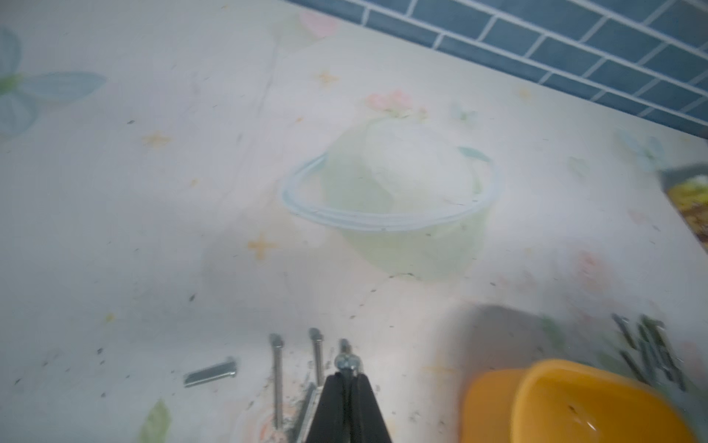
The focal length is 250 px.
(1) Estimate the distance between the camera and the surface at (x=149, y=424). Answer in a sentence.
Solution: The surface at (x=149, y=424) lies at roughly 6.2 inches from the camera.
(2) Find the distance between the surface at (x=345, y=57) and the camera. Answer in a sentence.
Solution: The surface at (x=345, y=57) is at a depth of 12.8 inches.
(3) Does the surface at (x=452, y=64) appear deeper in the image than the surface at (x=211, y=103)? Yes or no?
Solution: yes
